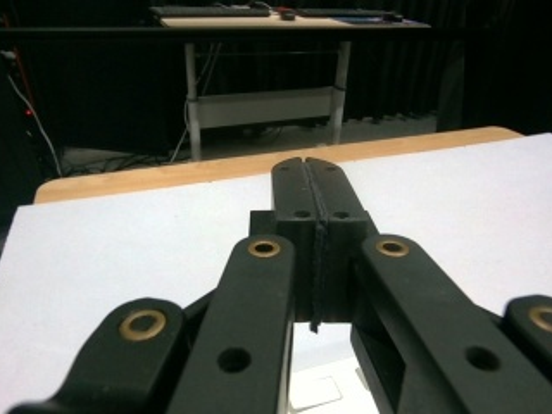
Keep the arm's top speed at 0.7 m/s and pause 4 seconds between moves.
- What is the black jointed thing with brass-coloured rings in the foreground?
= A robot gripper
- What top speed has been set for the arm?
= 0.7 m/s
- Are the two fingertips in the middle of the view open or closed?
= Closed together
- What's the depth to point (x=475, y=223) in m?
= 0.41
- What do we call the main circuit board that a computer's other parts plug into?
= The motherboard
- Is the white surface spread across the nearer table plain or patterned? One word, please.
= Plain
